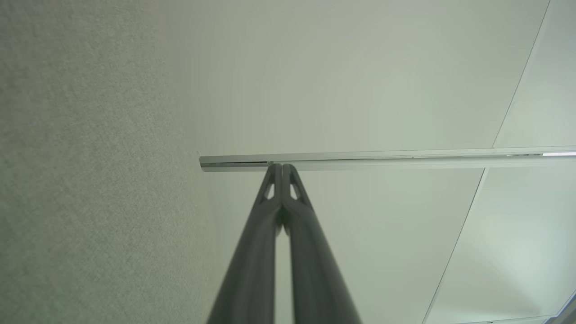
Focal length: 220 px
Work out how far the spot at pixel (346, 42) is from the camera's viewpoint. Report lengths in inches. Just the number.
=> 21.8
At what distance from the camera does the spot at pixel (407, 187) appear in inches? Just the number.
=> 28.4
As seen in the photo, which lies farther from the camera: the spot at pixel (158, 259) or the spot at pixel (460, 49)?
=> spot at pixel (460, 49)
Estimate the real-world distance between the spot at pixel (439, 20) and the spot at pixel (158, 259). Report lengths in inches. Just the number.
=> 29.2
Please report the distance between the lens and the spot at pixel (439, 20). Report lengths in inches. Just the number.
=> 20.7
